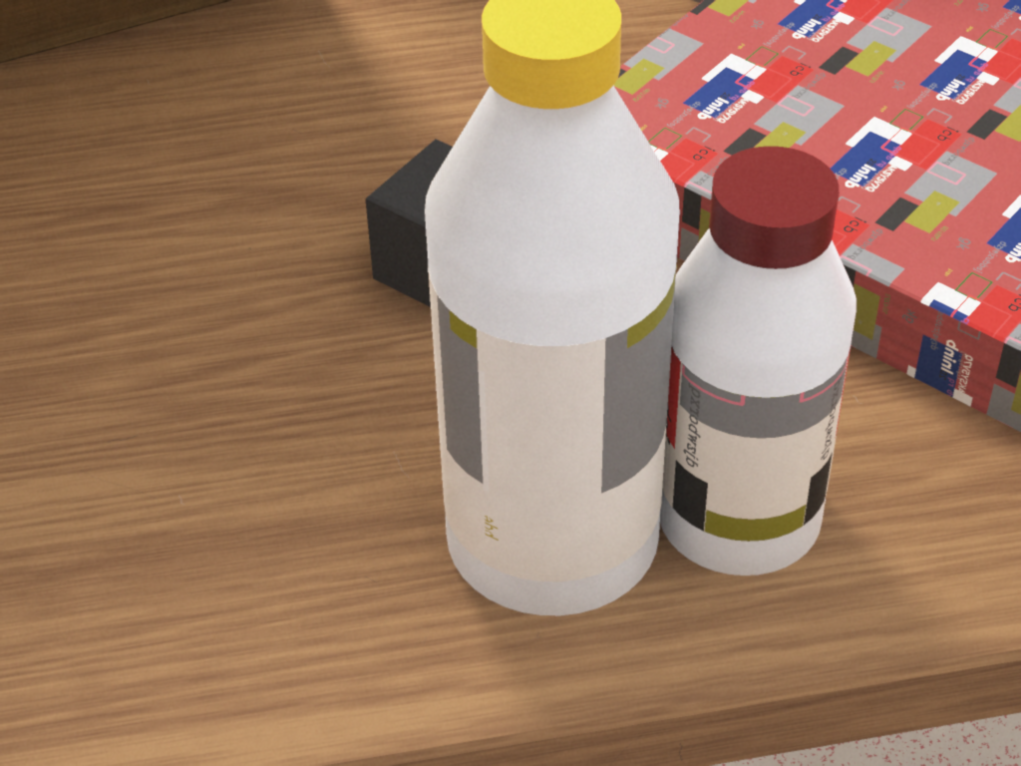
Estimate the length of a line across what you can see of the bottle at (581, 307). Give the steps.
Actual size ≈ 5.8 cm
Opposite edges: (431, 307), (673, 307)
Apparent size = 673 − 431 = 242 px
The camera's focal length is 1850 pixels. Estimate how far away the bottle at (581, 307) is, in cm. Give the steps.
Distance = focal length × actual size / apparent size = 1850 × 5.8 / 242 = 44.3 cm
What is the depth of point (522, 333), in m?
0.425
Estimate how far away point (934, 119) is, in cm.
59.7
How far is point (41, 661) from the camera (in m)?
0.494
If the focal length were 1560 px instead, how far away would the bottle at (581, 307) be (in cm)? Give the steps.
Distance = focal length × actual size / apparent size = 1560 × 5.8 / 242 = 37.4 cm
